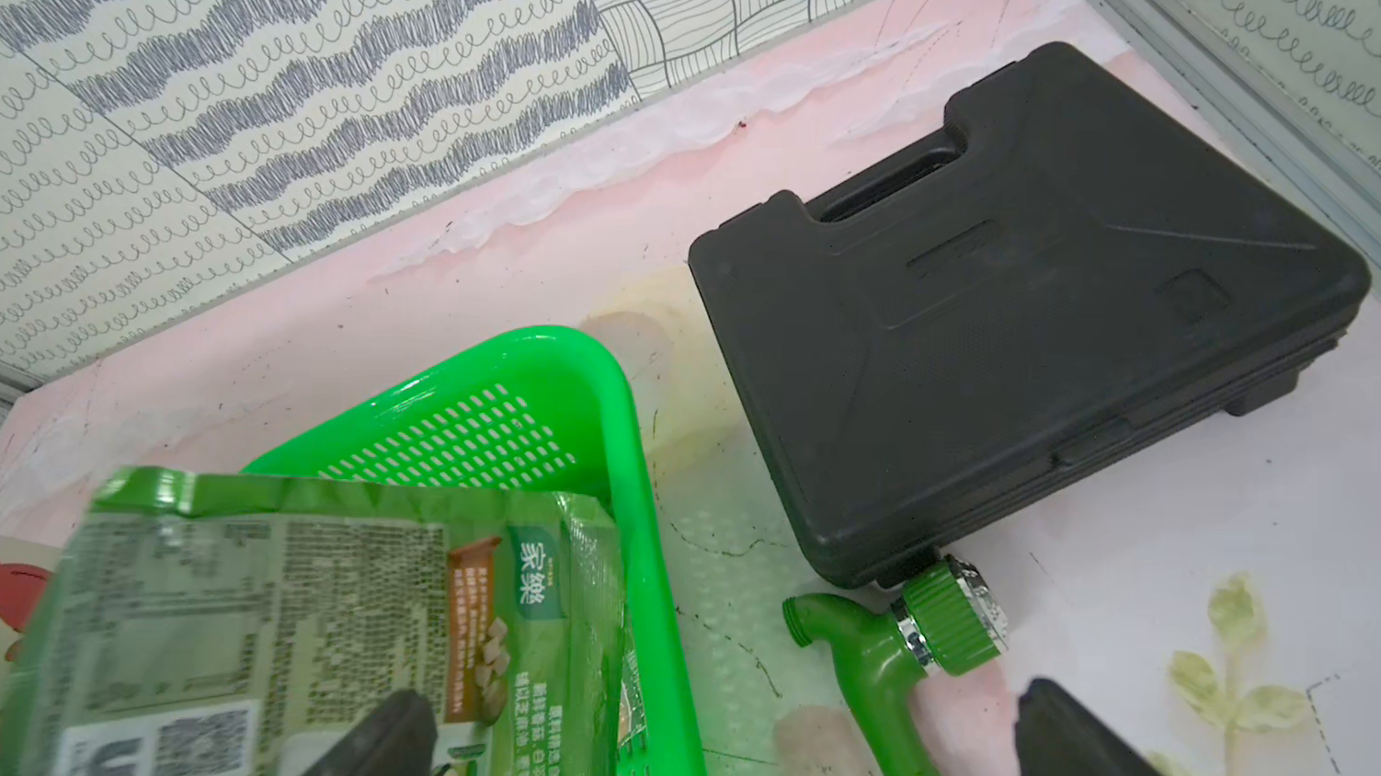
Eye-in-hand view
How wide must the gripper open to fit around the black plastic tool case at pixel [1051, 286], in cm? 22.5 centimetres.
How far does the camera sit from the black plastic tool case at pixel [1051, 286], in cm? 25.8 centimetres.
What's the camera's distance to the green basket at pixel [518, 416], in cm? 32.9 centimetres.
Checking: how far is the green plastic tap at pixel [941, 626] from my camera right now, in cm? 23.6 centimetres.
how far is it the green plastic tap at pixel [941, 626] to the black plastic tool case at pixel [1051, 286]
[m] 0.137 metres.
